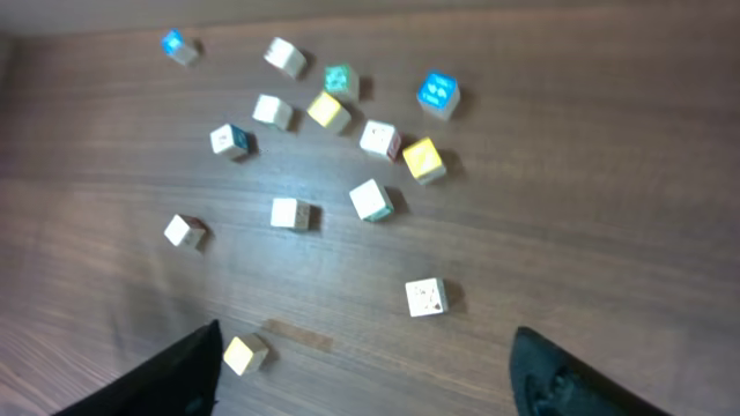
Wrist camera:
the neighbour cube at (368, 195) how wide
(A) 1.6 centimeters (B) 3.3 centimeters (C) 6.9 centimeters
(B)
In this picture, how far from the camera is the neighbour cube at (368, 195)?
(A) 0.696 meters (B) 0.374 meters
(B)
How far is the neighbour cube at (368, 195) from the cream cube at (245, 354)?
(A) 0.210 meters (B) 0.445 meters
(A)
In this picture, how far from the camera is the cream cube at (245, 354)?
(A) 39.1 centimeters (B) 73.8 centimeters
(A)
